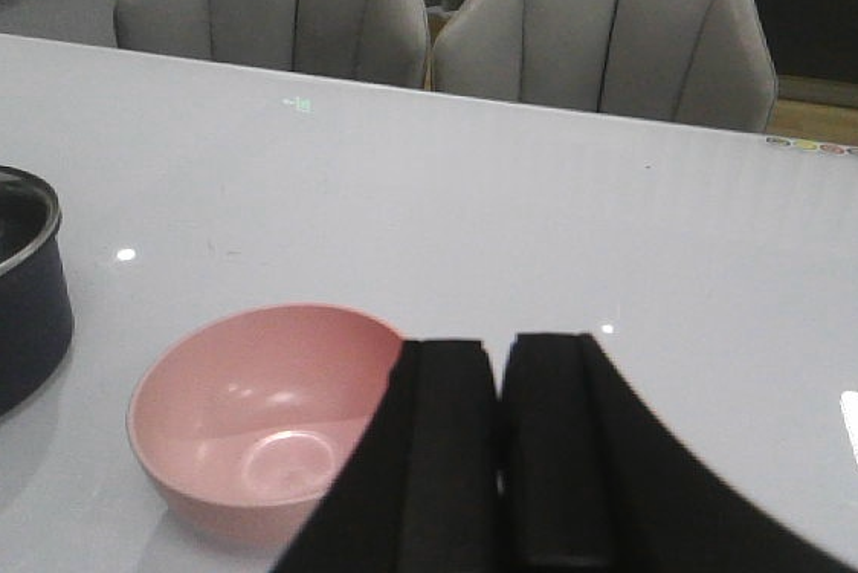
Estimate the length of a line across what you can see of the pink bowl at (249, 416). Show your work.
Actual size ≈ 13.0 cm
Edges: (182, 517), (318, 304)
Size in pixels = √((318 - 182)² + (517 - 304)²) = 253 px
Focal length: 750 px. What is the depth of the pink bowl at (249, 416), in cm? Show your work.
Distance from the camera = focal length × actual size / size in pixels = 750 × 13.0 / 253 = 38.5 cm
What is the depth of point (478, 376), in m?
0.10
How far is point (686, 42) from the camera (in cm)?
108.1
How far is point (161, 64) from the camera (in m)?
0.93
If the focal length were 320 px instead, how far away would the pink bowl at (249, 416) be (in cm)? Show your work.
Distance from the camera = focal length × actual size / size in pixels = 320 × 13.0 / 253 = 16.4 cm
